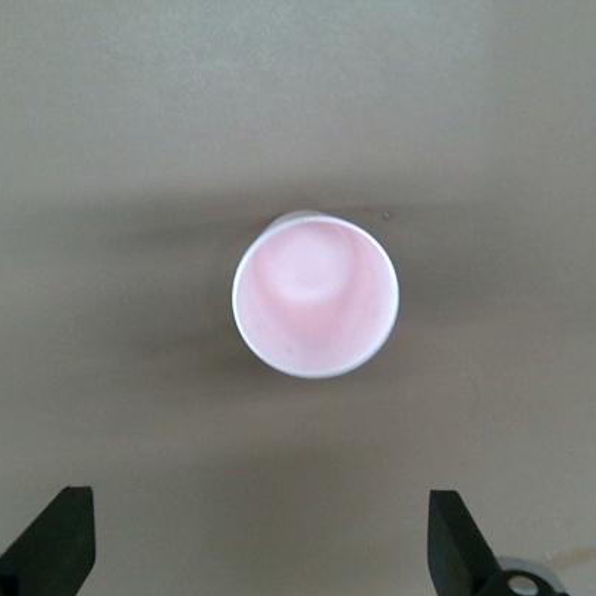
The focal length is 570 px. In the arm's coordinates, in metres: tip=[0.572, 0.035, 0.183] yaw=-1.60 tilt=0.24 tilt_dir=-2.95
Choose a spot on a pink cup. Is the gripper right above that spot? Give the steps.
Pink cup: at (313, 295)
Where the gripper would land: (264, 345)
Error right in the picture ≈ 0.029 m
Error up in the picture ≈ 0.001 m
Picture right, in the arm's axes = (cos(yaw), sin(yaw)) = (cos(-1.60), sin(-1.60)) = (-0.029, -1.000)
Picture up, in the arm's axes = (-sin(yaw), cos(yaw)) = (1.000, -0.029)
Move = error right × picture right + error up × picture up = 0.029 × (-0.029, -1.000) + 0.001 × (1.000, -0.029) = (0.000, -0.029) m
Target = tip + move = (0.572, 0.035) + (0.000, -0.029) = (0.572, 0.006) m
Length of the move = √(0.000² + (-0.029)²) = 0.029 m
Lined up (within 0.02 m)? 0.029 ≥ 0.02, so no
